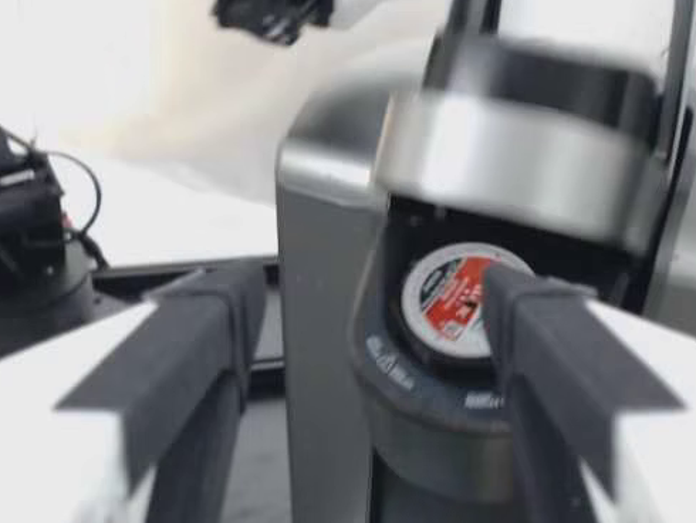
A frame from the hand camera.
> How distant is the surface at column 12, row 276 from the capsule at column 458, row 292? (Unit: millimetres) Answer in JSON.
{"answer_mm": 431}
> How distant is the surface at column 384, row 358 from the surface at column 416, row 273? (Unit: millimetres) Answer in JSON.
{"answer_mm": 32}
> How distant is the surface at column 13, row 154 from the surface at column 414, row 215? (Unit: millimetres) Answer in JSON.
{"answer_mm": 393}
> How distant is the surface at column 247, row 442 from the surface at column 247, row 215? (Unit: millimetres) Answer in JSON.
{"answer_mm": 377}
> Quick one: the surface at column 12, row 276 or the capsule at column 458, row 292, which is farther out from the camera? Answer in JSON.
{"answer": "surface at column 12, row 276"}
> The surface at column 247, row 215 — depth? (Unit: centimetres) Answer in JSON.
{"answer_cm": 99.1}
